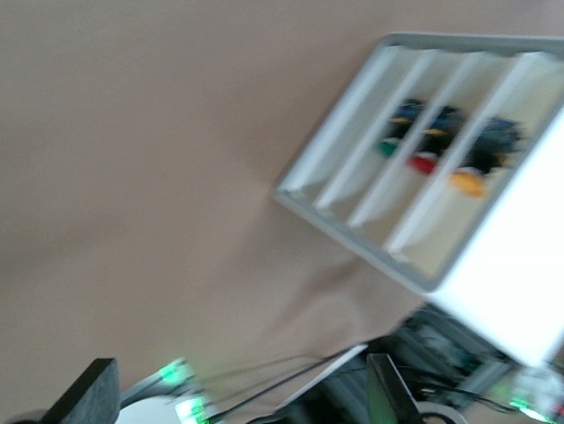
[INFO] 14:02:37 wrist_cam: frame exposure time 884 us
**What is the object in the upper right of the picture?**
It is a pale tray or box with a grey rim, divided into long slots.

**how about point column 175, row 361, is it farther than 40 centimetres from the camera
Answer yes or no.**
yes

**What's the camera depth reading for point column 152, row 50? Answer in a sentence.**
The distance between the lens and point column 152, row 50 is 45.1 centimetres.

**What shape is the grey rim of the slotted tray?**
Rectangular with rounded corners

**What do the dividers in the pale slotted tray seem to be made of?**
White plastic

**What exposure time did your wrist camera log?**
884 us

**Calculate the distance from point column 152, row 50 to the button at column 471, row 179. Answer in a sentence.**
Point column 152, row 50 and the button at column 471, row 179 are 36.0 centimetres apart.

**Looking at this photo, what's the depth of the button at column 471, row 179? Answer in a sentence.**
From the viewpoint of this photo, the button at column 471, row 179 is 42.2 centimetres away.

